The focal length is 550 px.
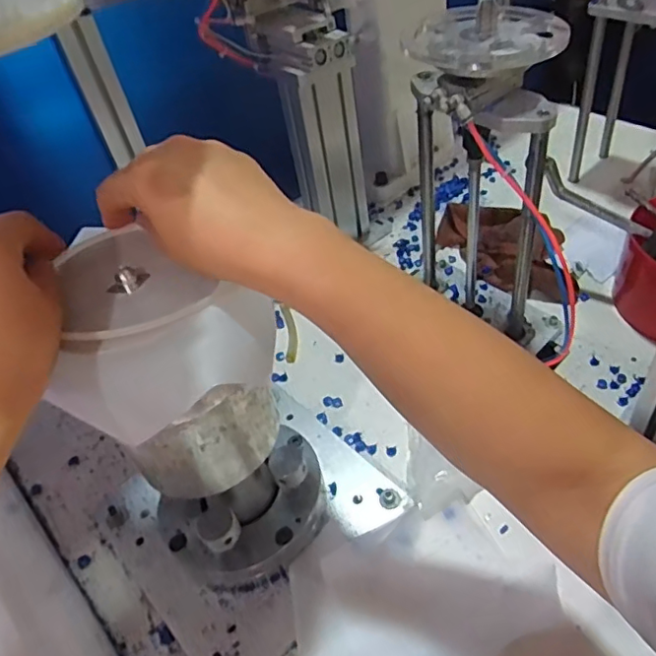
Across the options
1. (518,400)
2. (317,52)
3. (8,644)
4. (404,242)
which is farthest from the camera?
(404,242)

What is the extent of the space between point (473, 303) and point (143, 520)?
41.7cm

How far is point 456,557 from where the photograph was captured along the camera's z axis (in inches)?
19.04

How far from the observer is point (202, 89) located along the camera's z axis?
32.68 inches

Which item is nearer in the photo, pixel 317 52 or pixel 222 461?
pixel 222 461

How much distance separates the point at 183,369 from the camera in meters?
0.294

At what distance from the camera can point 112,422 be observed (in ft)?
0.977

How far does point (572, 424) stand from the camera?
0.270 meters

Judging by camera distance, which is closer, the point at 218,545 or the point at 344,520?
the point at 218,545

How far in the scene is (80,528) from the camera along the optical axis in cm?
56.8

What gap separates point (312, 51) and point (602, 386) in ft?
1.565

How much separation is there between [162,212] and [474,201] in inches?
13.71

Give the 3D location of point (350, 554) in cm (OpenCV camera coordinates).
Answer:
(2.2, 19.1, 48.0)

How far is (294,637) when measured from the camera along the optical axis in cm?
45.1

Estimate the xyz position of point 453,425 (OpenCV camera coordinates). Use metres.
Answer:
(0.066, 0.050, 0.283)

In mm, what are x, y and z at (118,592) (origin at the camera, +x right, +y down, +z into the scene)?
(-176, 226, 517)

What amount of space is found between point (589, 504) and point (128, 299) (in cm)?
26.9

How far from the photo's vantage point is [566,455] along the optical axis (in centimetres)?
26.6

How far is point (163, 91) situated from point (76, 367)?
655mm

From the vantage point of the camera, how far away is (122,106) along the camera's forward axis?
65.1cm

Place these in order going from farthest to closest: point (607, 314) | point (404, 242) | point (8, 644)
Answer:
point (404, 242)
point (607, 314)
point (8, 644)

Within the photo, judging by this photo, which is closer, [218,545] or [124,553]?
[218,545]

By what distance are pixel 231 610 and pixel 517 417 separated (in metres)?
0.325
